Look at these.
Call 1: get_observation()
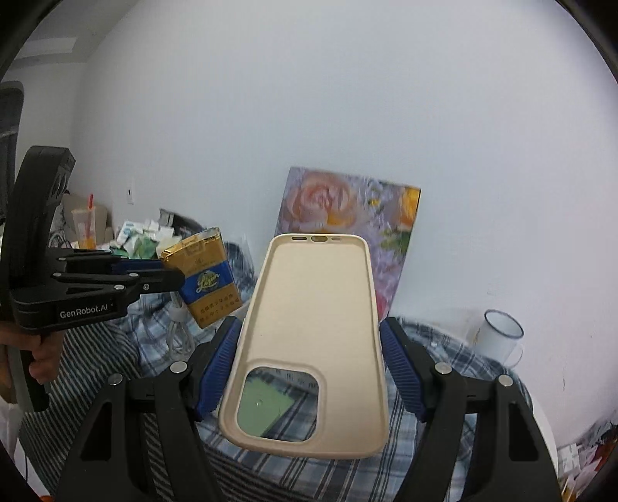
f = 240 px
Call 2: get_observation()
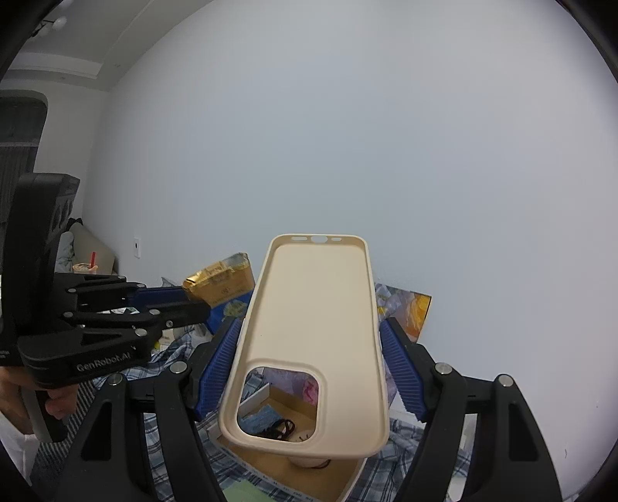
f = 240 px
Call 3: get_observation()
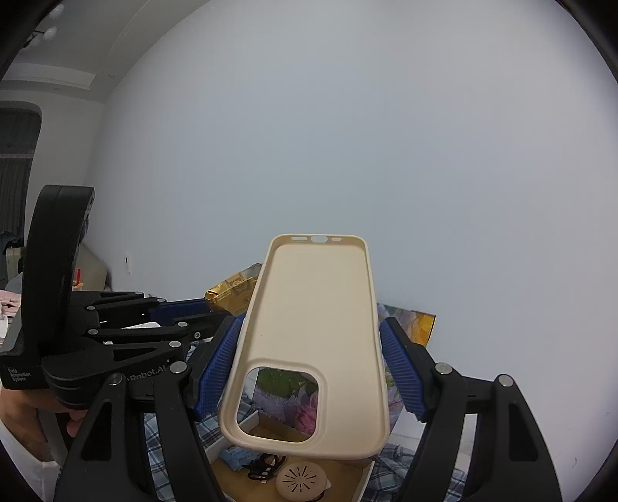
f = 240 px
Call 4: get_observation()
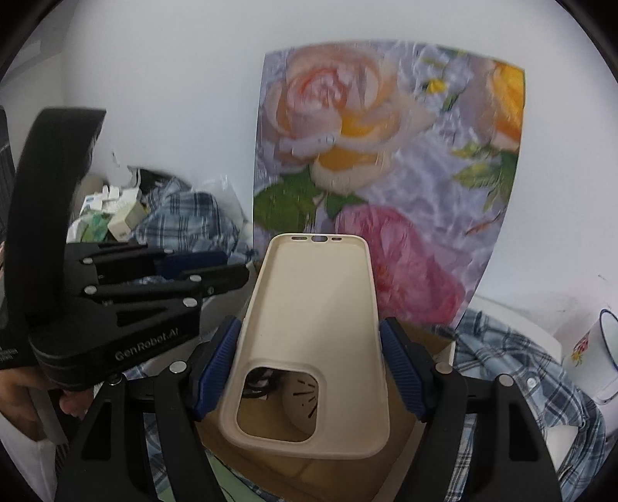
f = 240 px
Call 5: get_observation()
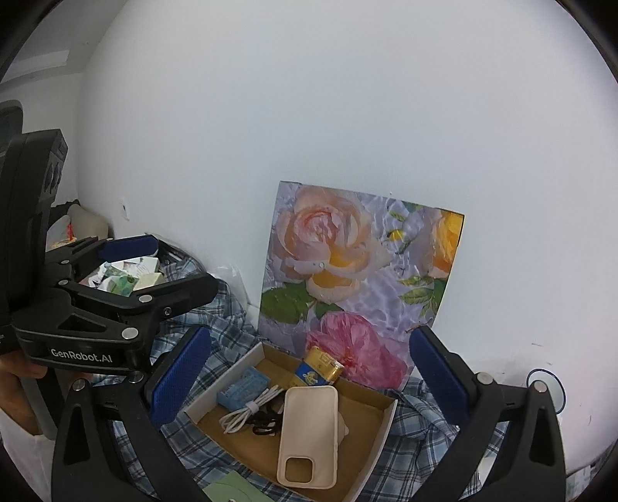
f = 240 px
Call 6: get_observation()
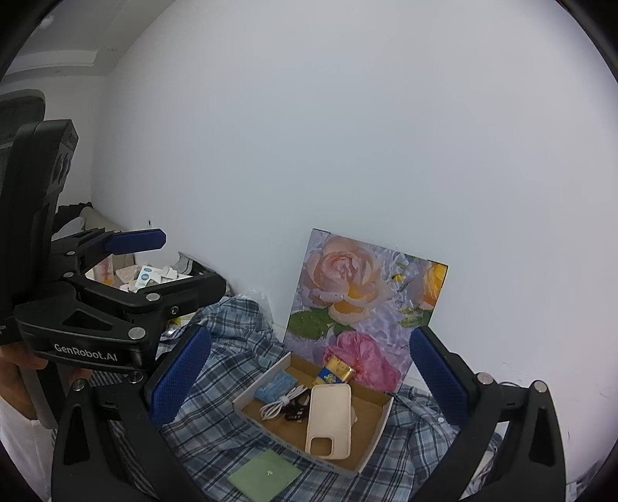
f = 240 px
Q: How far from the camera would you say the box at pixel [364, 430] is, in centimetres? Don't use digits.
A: Thirty-four centimetres.
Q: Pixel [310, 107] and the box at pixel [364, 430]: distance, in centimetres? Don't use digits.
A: Sixty-eight centimetres.
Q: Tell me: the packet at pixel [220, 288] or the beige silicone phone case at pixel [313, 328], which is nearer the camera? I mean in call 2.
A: The beige silicone phone case.
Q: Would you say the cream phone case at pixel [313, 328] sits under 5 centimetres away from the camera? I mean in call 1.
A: No.
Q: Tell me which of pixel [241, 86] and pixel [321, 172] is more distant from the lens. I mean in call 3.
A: Pixel [241, 86].
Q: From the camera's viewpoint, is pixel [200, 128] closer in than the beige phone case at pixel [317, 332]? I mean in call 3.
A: No.
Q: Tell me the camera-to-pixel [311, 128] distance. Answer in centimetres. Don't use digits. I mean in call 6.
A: Forty-eight centimetres.
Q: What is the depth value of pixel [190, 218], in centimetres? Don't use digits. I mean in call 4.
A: Thirty-five centimetres.
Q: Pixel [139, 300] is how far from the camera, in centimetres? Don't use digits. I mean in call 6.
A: Nine centimetres.
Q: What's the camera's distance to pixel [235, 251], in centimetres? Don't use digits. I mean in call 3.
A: Fifty-four centimetres.
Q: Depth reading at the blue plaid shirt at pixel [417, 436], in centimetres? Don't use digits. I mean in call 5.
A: Twenty-four centimetres.
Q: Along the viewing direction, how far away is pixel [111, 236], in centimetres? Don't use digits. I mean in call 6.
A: Fourteen centimetres.
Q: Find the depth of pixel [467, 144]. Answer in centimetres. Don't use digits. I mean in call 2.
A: Thirty-five centimetres.
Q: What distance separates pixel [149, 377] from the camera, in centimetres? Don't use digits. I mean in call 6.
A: Six centimetres.
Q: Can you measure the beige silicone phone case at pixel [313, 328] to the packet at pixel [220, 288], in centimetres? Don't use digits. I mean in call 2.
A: Nine centimetres.
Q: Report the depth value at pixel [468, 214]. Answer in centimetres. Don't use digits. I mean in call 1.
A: Forty-one centimetres.
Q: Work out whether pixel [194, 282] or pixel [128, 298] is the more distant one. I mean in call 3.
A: Pixel [194, 282].
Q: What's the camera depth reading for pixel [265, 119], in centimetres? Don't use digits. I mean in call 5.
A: Thirty-seven centimetres.
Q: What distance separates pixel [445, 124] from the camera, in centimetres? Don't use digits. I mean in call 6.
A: Thirty-five centimetres.
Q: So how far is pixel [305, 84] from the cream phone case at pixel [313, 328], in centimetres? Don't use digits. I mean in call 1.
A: Fifty-seven centimetres.
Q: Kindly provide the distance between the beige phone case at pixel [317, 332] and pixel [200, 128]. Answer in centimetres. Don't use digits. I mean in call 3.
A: Seventy-four centimetres.
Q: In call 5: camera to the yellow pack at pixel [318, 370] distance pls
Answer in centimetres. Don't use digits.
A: Thirty-one centimetres.
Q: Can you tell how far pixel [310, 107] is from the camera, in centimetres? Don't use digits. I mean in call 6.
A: Forty-seven centimetres.
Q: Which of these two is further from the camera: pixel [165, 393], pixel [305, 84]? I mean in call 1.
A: Pixel [305, 84].
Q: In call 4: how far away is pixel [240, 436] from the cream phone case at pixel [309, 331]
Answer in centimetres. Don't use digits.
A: Six centimetres.
